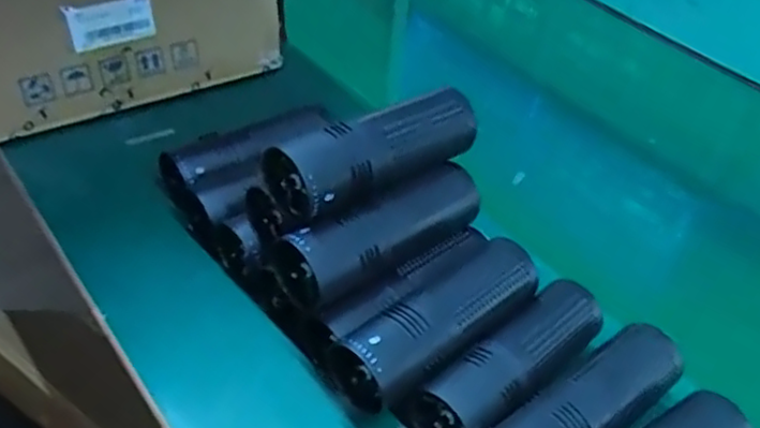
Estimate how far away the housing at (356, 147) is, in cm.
52.3
